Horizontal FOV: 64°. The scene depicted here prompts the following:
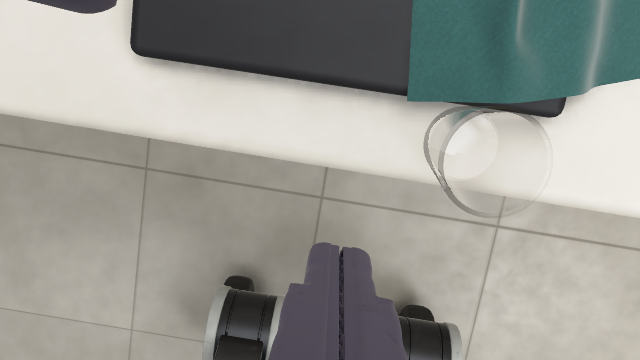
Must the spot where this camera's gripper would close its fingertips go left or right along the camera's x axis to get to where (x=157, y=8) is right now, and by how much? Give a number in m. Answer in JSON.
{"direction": "left", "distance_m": 0.114}

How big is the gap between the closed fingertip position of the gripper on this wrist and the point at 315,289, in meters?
0.051

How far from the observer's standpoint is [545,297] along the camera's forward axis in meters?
1.169

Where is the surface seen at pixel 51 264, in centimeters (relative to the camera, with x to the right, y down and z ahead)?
(-63.4, 19.9, 120.0)

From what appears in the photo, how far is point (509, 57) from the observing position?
1.064 ft

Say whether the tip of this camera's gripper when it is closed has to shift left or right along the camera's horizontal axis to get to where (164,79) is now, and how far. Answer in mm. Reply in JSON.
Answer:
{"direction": "left", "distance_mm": 119}

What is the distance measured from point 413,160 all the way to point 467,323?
3.050 ft

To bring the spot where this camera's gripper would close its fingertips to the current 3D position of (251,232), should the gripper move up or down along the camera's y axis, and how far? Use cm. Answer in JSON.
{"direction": "down", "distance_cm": 8.3}

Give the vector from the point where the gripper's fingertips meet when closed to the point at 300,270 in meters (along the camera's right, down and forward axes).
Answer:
(-0.052, 0.172, 0.974)

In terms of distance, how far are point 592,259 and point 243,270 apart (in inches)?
31.26

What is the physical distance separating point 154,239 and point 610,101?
102.6 centimetres

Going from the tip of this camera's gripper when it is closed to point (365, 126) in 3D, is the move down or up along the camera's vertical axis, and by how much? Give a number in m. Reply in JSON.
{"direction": "up", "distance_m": 0.076}

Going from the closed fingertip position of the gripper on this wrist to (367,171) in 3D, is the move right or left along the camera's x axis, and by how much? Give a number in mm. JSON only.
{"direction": "right", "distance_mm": 29}

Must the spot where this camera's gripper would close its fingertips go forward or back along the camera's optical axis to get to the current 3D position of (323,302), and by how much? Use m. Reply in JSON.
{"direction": "back", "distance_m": 0.059}

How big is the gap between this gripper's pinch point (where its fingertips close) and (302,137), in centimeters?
18.3

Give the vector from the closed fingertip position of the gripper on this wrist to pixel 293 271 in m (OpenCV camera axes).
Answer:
(-0.068, 0.175, 0.975)

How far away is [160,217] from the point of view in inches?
45.92

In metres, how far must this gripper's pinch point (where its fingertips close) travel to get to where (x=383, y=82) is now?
0.175

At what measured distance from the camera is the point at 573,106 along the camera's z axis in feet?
1.184

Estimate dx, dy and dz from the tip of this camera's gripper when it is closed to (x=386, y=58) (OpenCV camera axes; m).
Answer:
(0.038, -0.118, 0.133)
